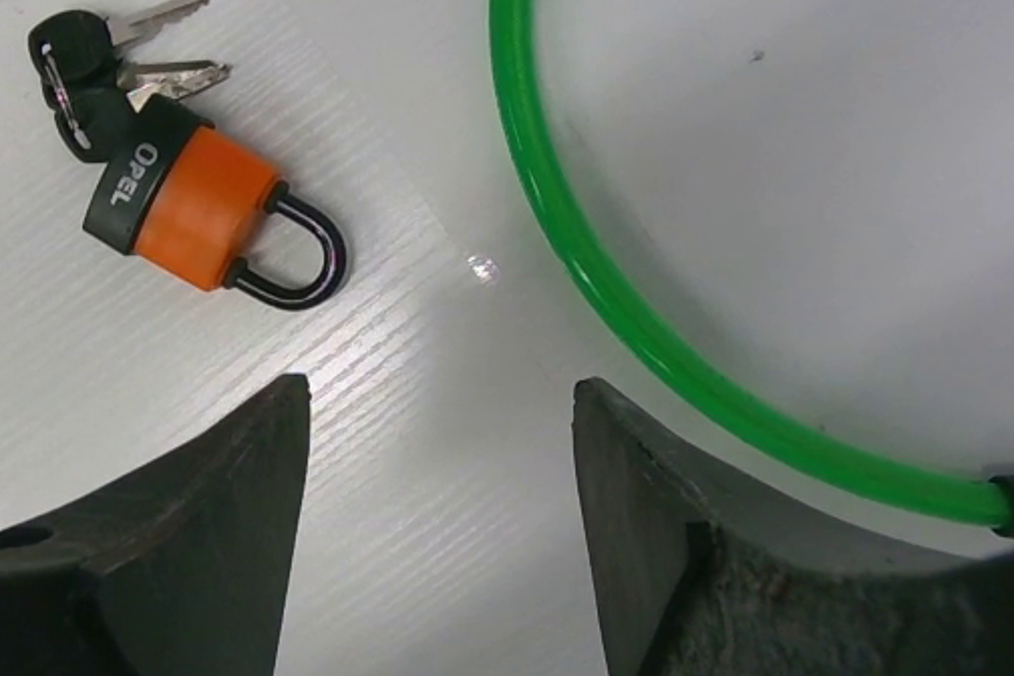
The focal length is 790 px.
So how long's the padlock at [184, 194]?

72 mm

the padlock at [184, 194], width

41 mm

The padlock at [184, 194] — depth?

220 mm

